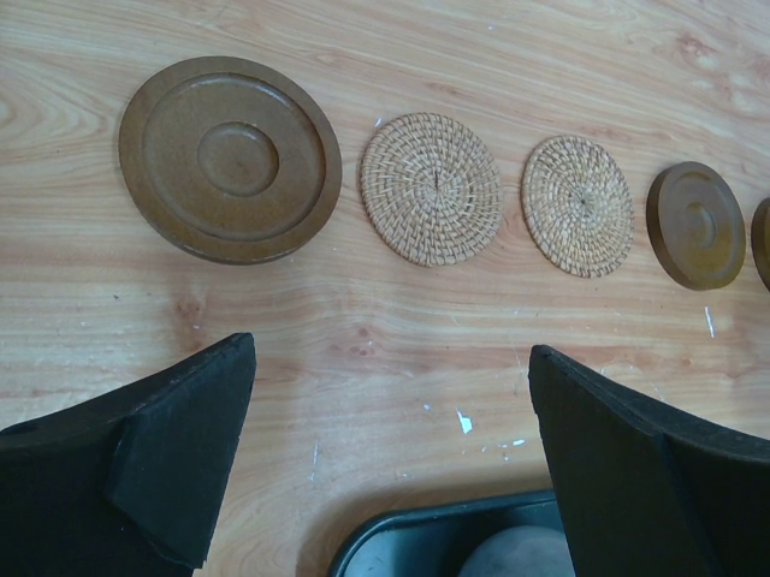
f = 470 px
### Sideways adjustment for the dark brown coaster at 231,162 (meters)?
0.085 metres left

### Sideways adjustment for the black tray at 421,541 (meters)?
0.017 metres right

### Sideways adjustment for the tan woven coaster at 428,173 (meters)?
0.020 metres right

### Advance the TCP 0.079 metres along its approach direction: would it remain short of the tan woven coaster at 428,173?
yes

